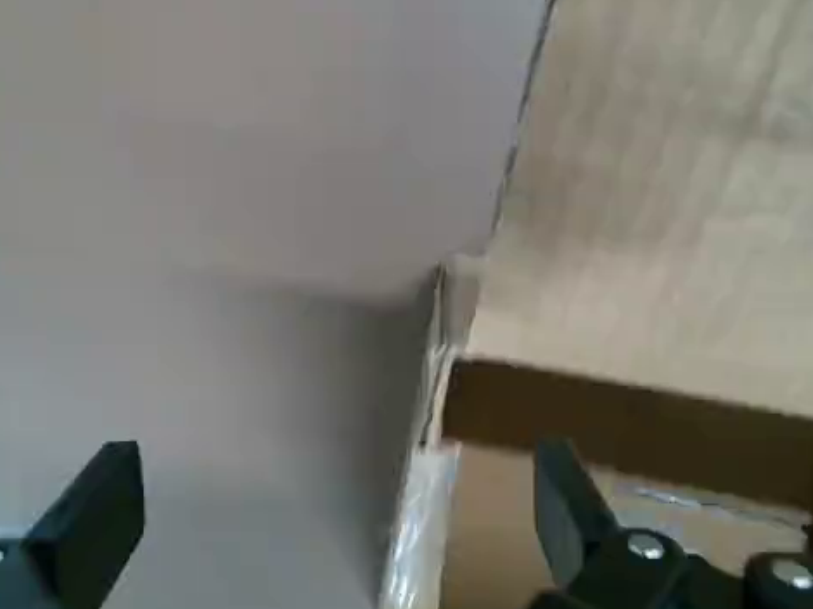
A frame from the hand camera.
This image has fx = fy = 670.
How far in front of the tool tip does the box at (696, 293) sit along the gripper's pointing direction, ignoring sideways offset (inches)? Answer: 0.4 inches.
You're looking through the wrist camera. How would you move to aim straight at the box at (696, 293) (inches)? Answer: 3.3 inches right; 1.3 inches up.
